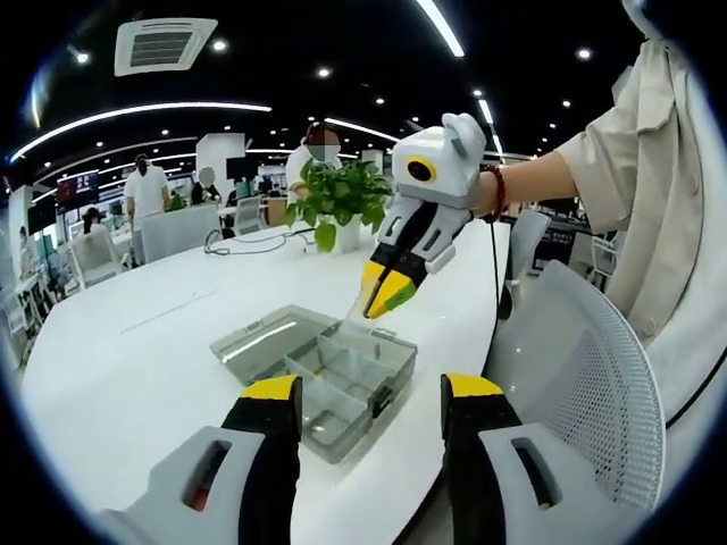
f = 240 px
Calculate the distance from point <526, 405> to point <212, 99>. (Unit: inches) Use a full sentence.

The Euclidean distance from point <526, 405> to point <212, 99> measures 193.7 inches.

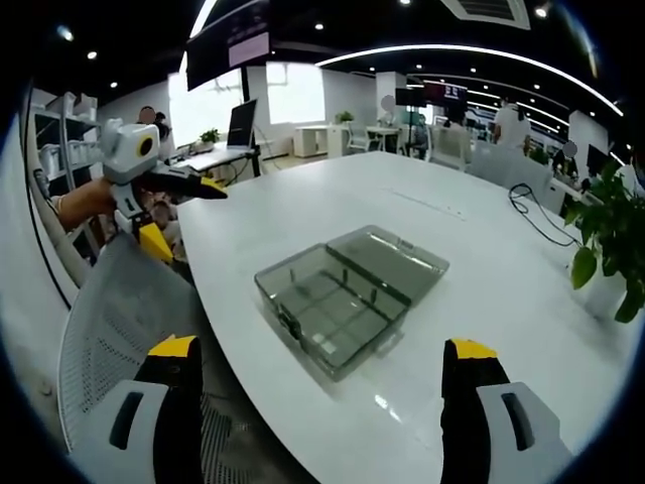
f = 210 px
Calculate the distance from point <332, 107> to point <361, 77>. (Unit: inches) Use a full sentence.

The Euclidean distance from point <332, 107> to point <361, 77> measures 61.5 inches.

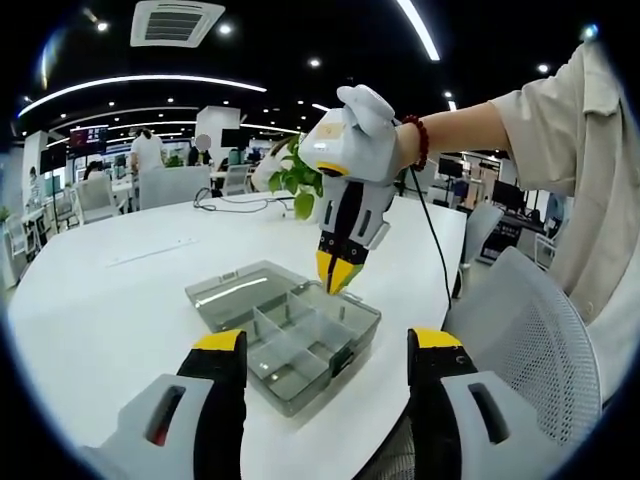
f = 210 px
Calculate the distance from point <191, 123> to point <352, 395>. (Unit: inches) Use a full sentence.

The Euclidean distance from point <191, 123> to point <352, 395> measures 267.0 inches.

